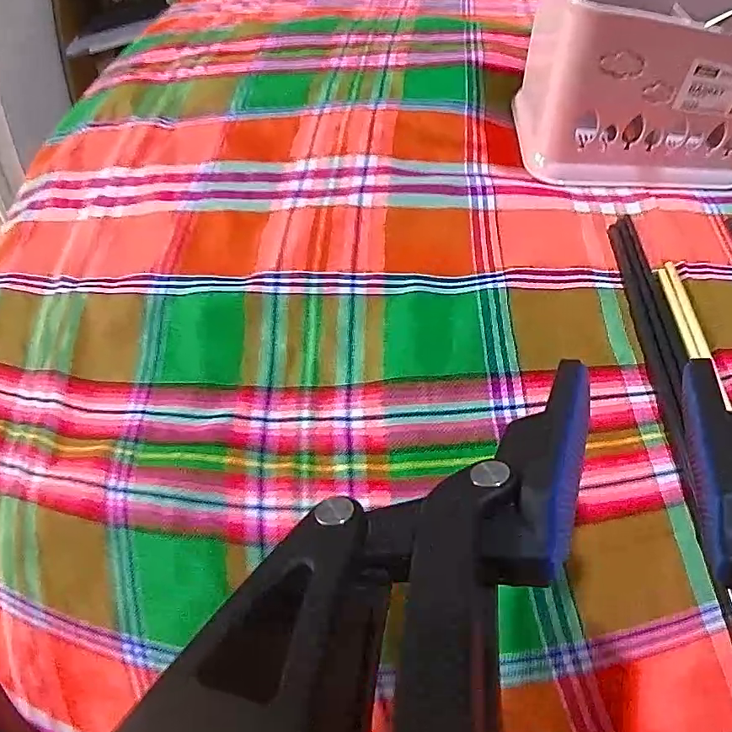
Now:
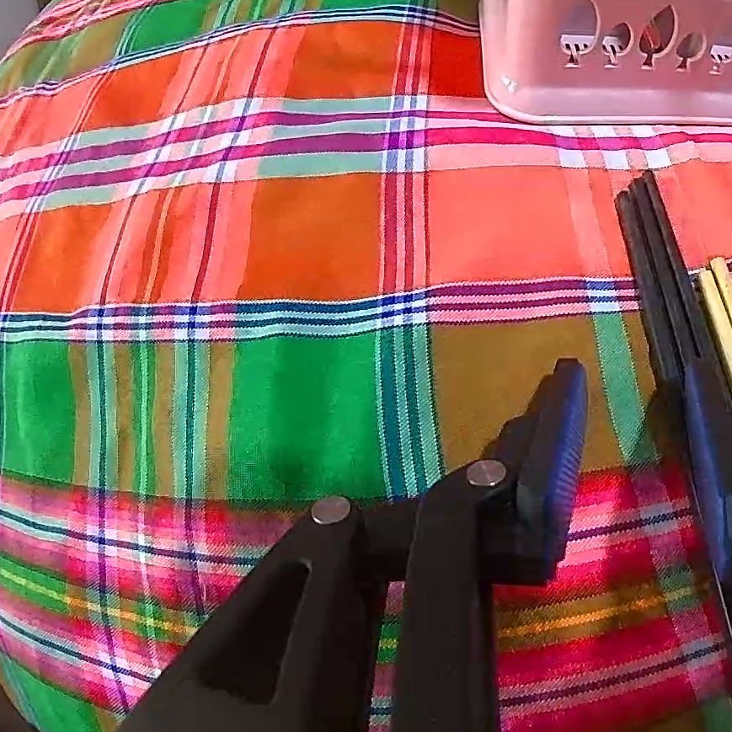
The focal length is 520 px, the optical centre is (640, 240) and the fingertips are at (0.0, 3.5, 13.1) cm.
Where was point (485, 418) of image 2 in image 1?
[541, 339]
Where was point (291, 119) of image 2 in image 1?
[401, 172]
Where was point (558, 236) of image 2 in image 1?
[575, 247]
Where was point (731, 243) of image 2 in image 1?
[678, 255]
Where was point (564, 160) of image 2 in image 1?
[577, 207]
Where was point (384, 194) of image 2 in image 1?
[472, 220]
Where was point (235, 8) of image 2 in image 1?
[335, 88]
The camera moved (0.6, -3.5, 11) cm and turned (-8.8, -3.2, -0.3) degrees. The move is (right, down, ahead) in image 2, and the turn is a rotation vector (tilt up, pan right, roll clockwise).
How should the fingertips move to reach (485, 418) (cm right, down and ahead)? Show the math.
In image 1: (541, 339)
Lens distortion: large, but it has little effect on this depth
Without the rotation = (541, 339) rotated by (8.8, 3.2, 0.3) degrees = (572, 257)
Shift in y = 257 - 418 = -161 px
Pixels from centre = 257 - 240 = 17 px
Depth = (focal length * move down - pixels from centre * move ahead) / shift = (520 * (-3.5) - 17 * 11) / (-161) = (-1820 - 187) / (-161) = -2007 / (-161) = 12.5 cm
Right of the camera ~ -4.0 cm
Down from the camera ~ 4.6 cm
From the fingertips = (right, down, depth) - fingertips = (-4.0, 4.6, 12.5) - (0.0, 3.5, 13.1) = (-4.0, 1.1, -0.6) cm
Between the fingers? maybe
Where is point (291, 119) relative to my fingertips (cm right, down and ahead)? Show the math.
In image 1: (401, 172)
Lens distortion: too large to triangulate
Depth by eye ~ 14.7 cm
Right of the camera ~ -12.1 cm
Down from the camera ~ -4.2 cm
From the fingertips = (right, down, depth) - fingertips = (-12.1, -4.2, 14.7) - (0.0, 3.5, 13.1) = (-12.1, -7.7, 1.6) cm
Between the fingers? no
